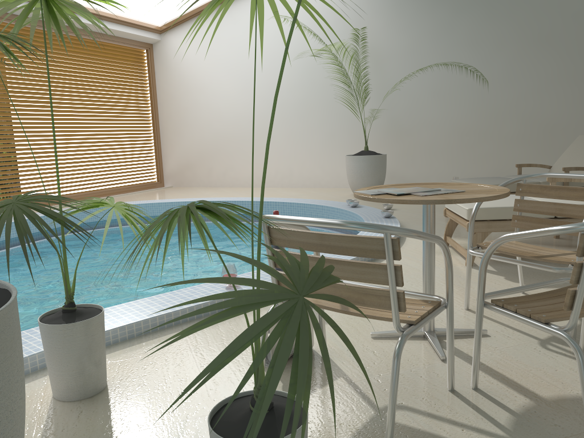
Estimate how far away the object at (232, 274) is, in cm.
320.2
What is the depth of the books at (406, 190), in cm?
232.2
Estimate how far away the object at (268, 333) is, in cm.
229.9
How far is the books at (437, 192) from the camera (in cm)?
227.8
